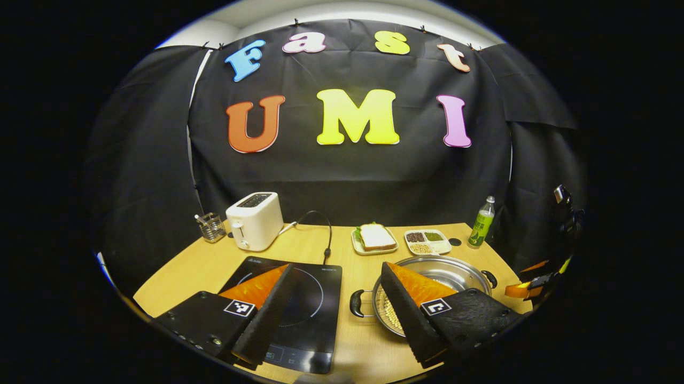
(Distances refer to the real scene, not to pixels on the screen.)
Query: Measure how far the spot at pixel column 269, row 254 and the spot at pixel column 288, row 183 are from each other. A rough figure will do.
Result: 359mm
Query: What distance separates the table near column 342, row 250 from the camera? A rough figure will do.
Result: 503mm
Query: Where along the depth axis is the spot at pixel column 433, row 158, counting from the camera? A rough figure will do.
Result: 658mm
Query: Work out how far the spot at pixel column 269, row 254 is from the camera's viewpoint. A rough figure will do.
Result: 469mm
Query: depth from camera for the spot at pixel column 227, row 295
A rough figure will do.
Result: 72mm
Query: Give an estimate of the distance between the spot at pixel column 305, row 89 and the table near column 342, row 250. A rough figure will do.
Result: 751mm
